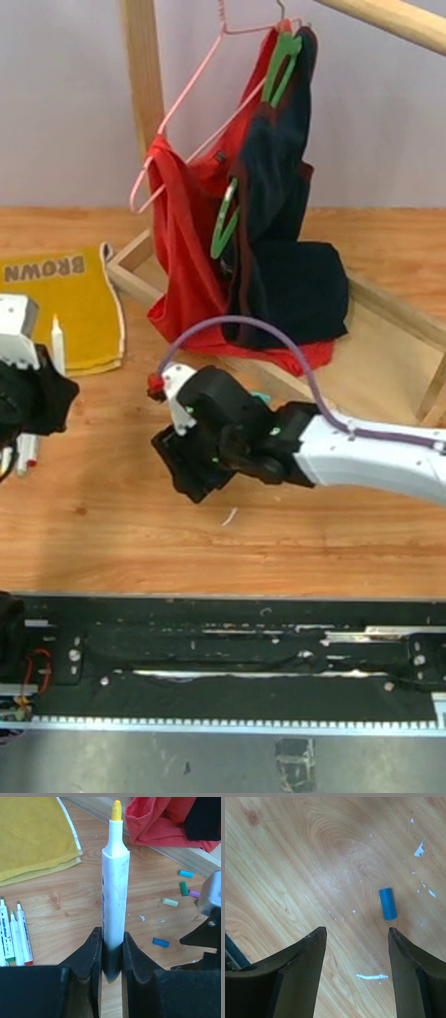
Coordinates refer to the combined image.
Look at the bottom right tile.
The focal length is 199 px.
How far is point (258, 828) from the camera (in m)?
0.204
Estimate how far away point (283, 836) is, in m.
0.202
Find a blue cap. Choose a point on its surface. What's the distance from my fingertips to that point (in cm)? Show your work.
Where the fingertips would meet: pixel (356, 932), depth ≈ 14.9 cm
Blue cap: pixel (387, 904), depth ≈ 19.0 cm
Ahead = object depth - fingertip depth = 19.0 - 14.9 = 4.1 cm
Right of the fingertips ≈ 2.8 cm
Down from the fingertips ≈ -2.2 cm
Distance = √(ahead² + right² + down²) = √(4.1² + 2.8² + (-2.2)²) = 5.4 cm
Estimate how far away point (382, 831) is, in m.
0.187
